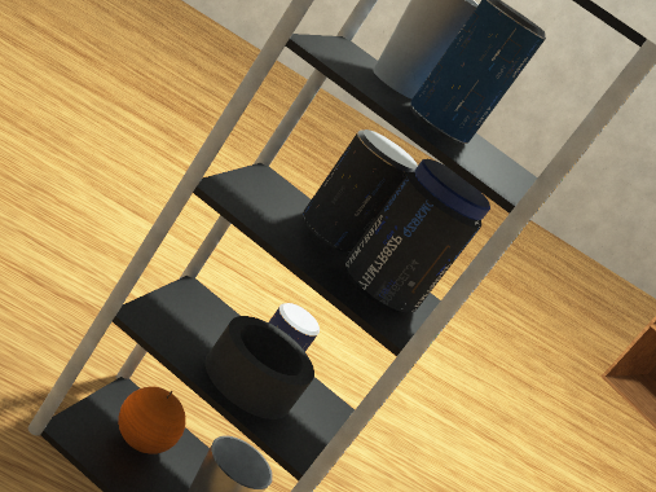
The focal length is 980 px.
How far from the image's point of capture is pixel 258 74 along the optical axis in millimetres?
875

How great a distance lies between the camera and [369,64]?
989 mm

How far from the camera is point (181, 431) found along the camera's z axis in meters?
1.090

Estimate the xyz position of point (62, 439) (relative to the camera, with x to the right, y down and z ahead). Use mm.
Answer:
(-285, 208, 1037)

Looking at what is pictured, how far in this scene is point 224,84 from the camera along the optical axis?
2547mm

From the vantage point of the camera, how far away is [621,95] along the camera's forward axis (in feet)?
2.572

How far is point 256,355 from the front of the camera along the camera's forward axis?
105.2 cm

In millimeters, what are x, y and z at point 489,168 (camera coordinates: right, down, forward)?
(146, -70, 901)

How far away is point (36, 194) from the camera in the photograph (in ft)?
4.811

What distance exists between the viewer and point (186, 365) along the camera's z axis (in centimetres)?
98.0

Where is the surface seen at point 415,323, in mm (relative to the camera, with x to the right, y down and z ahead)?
(85, 75, 962)

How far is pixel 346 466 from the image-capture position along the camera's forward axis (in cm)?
135.1
